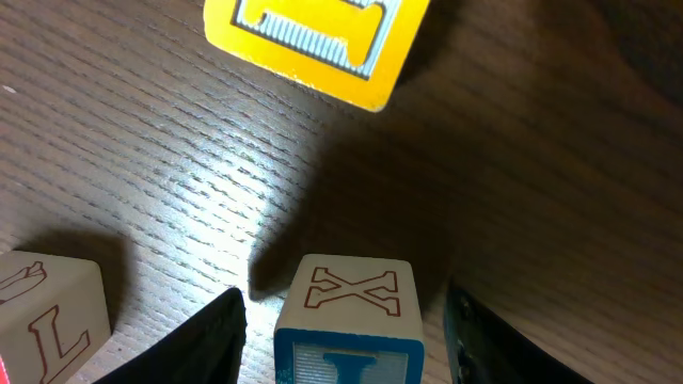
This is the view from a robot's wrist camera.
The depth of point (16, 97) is 4 inches.
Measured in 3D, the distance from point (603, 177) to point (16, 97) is 6 inches.
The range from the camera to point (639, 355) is 4 inches.
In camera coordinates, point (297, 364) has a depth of 3 inches.
